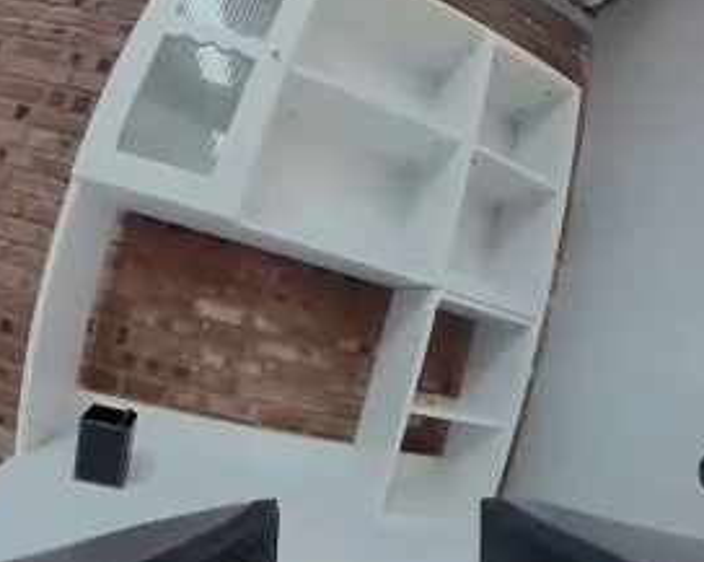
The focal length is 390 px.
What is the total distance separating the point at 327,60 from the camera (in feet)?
3.202

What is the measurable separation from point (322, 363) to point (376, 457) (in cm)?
30.7

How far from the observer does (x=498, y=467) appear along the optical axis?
0.812 metres

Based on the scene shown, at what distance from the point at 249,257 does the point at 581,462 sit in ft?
3.569

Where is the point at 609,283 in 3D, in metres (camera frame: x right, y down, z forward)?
(0.780, -0.002, 1.048)

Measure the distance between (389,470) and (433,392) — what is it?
0.400 meters

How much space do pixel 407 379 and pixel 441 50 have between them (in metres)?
0.842

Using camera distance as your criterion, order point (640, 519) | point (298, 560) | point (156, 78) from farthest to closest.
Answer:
point (640, 519) > point (156, 78) > point (298, 560)

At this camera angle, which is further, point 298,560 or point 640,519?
point 640,519

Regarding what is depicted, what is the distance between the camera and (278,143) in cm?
95.8

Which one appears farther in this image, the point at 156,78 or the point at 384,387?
the point at 384,387

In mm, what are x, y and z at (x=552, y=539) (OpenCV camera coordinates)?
(40, 53, 64)

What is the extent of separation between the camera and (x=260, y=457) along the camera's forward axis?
900mm

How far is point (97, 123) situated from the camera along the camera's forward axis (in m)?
0.616

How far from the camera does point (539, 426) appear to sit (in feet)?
3.746

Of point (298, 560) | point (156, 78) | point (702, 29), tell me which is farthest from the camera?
point (702, 29)

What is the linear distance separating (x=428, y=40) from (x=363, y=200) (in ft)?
1.501

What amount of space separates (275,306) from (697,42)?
1.532 meters

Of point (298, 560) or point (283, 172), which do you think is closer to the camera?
point (298, 560)

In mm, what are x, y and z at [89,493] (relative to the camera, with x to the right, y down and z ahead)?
(-452, 349, 549)

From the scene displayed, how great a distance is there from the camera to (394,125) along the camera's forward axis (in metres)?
0.831

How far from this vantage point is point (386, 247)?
1023 mm

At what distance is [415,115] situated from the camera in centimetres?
78.3
